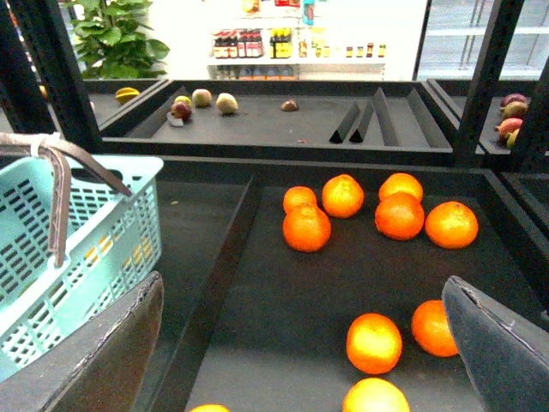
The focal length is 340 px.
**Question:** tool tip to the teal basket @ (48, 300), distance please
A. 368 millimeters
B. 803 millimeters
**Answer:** A. 368 millimeters

